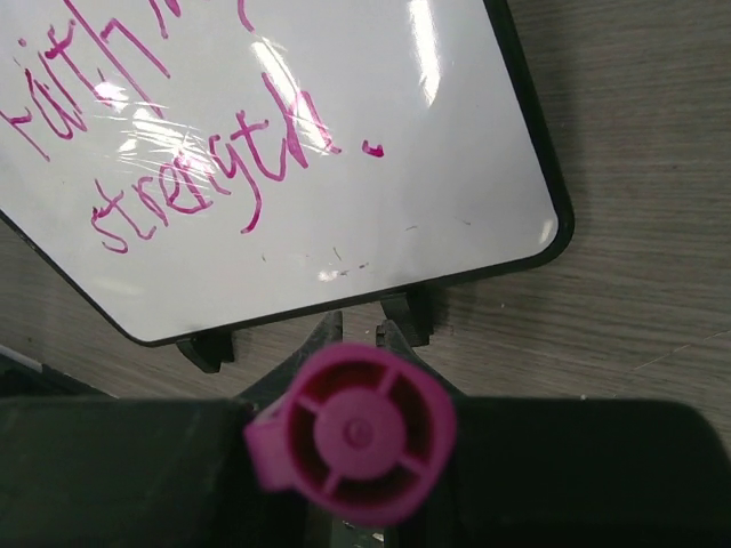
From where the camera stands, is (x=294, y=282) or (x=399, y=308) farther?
(x=294, y=282)

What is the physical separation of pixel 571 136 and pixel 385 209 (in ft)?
0.286

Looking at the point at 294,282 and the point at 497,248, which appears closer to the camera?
the point at 497,248

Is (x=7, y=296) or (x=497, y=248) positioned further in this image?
(x=7, y=296)

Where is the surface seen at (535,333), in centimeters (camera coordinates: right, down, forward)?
(7.6, 2.7, 20.2)

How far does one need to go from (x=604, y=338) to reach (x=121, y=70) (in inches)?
8.94

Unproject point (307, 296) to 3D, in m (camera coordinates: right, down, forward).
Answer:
(-0.031, 0.012, 0.231)

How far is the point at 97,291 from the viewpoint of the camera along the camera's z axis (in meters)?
0.287

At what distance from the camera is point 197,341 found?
0.928 feet

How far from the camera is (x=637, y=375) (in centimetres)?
18.2

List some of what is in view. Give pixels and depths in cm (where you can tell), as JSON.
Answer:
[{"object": "whiteboard", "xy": [287, 171], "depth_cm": 18.5}, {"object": "magenta marker", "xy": [355, 432]}]

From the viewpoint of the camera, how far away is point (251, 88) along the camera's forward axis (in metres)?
0.166

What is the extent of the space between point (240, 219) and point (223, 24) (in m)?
0.084

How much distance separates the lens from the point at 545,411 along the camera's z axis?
0.034 m

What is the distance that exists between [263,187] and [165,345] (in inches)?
6.77

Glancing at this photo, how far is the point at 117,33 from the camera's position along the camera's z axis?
16.8 centimetres

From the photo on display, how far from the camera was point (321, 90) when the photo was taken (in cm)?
15.8

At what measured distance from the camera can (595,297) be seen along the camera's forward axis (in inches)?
7.44
